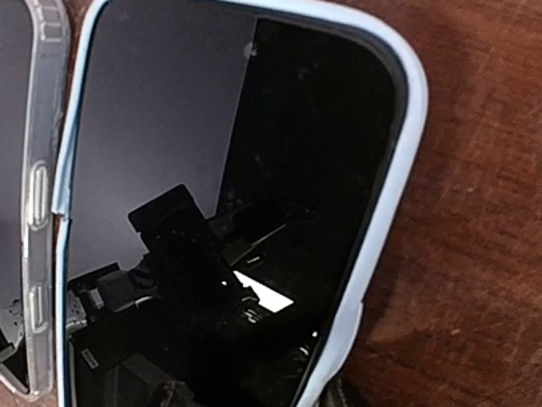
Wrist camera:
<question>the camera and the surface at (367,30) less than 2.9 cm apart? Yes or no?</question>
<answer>no</answer>
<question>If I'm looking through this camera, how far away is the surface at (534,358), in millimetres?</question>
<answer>about 77 mm</answer>
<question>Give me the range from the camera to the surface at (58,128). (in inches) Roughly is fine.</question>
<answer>about 4 in</answer>
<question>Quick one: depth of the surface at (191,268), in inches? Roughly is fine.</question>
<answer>about 4 in</answer>
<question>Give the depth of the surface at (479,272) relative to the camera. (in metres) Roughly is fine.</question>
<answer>about 0.08 m</answer>
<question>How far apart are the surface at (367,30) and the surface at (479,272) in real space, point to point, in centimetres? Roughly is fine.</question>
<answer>about 5 cm</answer>
